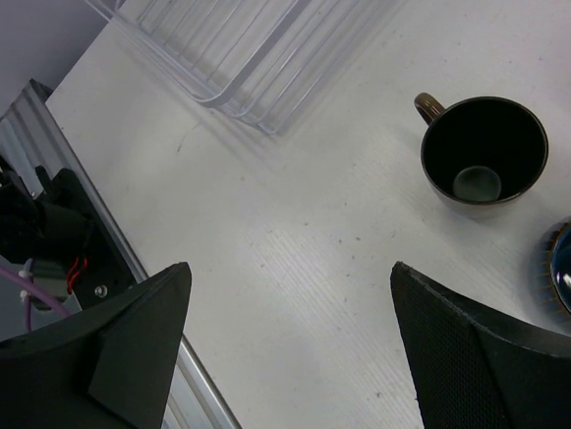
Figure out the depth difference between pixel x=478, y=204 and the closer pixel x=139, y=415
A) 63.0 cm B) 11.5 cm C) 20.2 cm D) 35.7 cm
B) 11.5 cm
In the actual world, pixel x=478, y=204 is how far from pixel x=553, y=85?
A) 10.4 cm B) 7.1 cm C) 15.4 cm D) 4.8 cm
C) 15.4 cm
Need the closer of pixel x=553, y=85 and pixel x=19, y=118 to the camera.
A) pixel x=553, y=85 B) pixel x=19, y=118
A) pixel x=553, y=85
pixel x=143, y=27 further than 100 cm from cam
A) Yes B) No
B) No
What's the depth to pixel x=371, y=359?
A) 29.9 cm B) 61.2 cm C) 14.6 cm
A) 29.9 cm
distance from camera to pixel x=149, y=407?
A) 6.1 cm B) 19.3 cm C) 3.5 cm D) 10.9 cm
D) 10.9 cm
